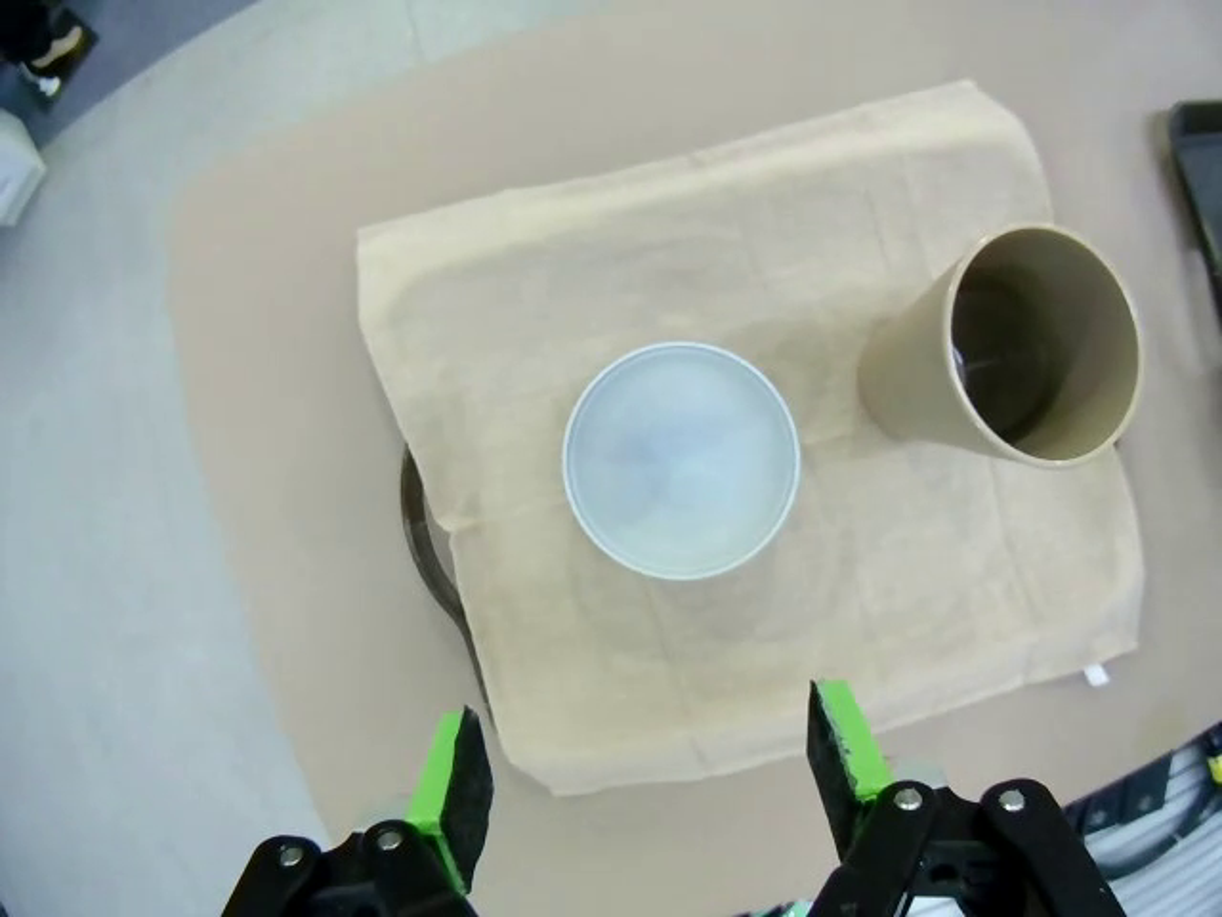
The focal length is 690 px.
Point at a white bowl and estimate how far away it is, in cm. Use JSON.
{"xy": [680, 438], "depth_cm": 35.4}
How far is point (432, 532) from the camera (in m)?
0.375
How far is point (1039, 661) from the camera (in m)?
0.390
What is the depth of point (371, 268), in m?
0.361
